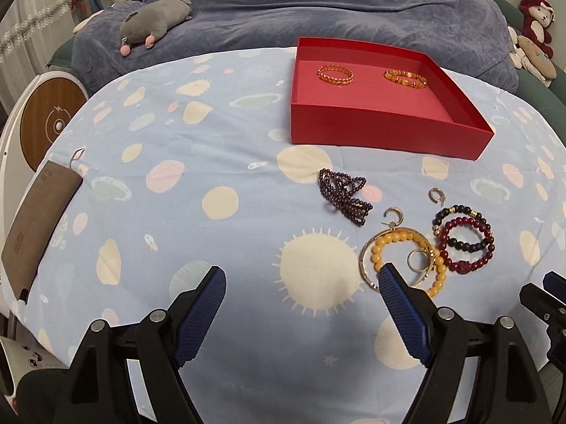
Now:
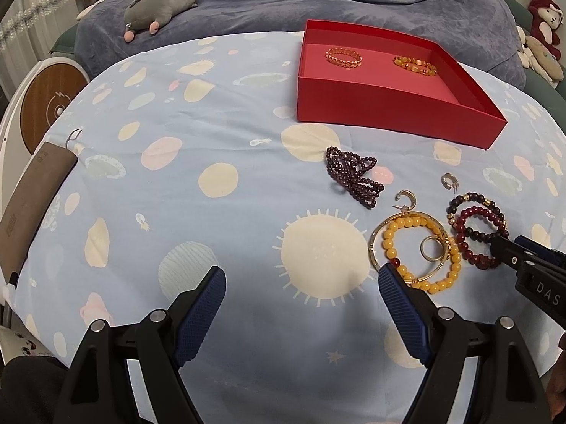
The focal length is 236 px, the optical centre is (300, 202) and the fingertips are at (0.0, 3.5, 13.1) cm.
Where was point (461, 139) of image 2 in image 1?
[449, 152]
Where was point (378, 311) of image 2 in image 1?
[367, 319]
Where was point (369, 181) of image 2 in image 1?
[359, 201]
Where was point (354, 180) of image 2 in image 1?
[345, 200]
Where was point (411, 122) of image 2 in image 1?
[400, 140]
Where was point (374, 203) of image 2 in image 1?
[363, 221]
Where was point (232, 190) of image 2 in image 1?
[233, 212]
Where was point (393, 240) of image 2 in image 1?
[381, 254]
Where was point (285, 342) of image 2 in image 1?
[284, 348]
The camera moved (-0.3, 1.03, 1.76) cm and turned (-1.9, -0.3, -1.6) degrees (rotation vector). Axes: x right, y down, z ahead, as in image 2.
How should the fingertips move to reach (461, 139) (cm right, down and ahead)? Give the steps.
In image 1: (449, 152)
Lens distortion: too large to triangulate
Estimated depth ≈ 21.6 cm
Right of the camera ≈ 18.4 cm
Down from the camera ≈ -7.2 cm
Offset = (right, down, depth) - fingertips = (18.4, -7.2, 21.6) - (0.0, 3.5, 13.1) = (18.4, -10.7, 8.5) cm
Between the fingers? no
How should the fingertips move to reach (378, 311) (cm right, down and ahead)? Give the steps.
In image 1: (367, 319)
Lens distortion: noticeable, but triangulation still works here
Without the rotation = (367, 319) rotated by (1.9, 0.3, 1.6) degrees = (364, 311)
Shift in x = 364 - 378 = -14 px
Pixels from centre = 364 - 300 = 64 px
Depth = (focal length × move right - pixels from centre × move ahead) / shift = (236 × (-0.3) - 64 × 1.76) / (-14) = (-70.8 - 112.64) / (-14) = -183.44 / (-14) = 13.1 cm
Right of the camera ≈ 4.9 cm
Down from the camera ≈ 6.8 cm
Offset = (right, down, depth) - fingertips = (4.9, 6.8, 13.1) - (0.0, 3.5, 13.1) = (4.9, 3.3, 0.0) cm
Between the fingers? no
